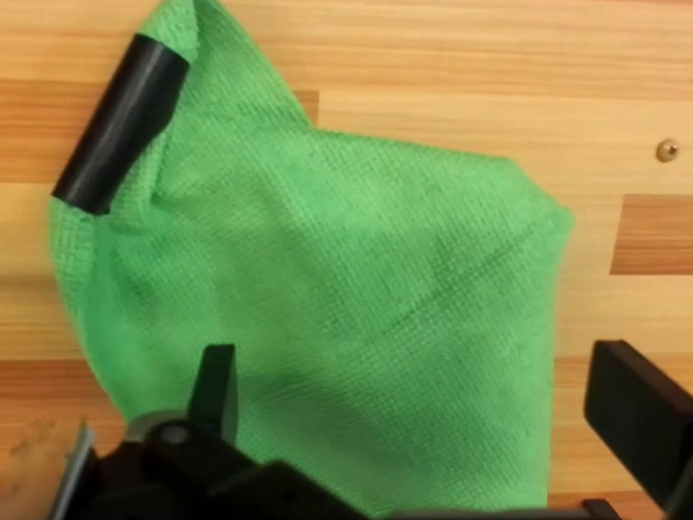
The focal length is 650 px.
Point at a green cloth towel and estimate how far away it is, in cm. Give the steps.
Position in the image: (346, 252)
Endpoints: (124, 182), (550, 402)
Apparent size = √((550 − 124)² + (402 − 182)²) = 479 px
Physical size ≈ 15.1 cm
Depth = focal length × physical size / apparent size = 650 × 15.1 / 479 = 20.5 cm
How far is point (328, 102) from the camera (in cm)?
20.5
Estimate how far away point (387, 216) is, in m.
0.194
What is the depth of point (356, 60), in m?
0.202
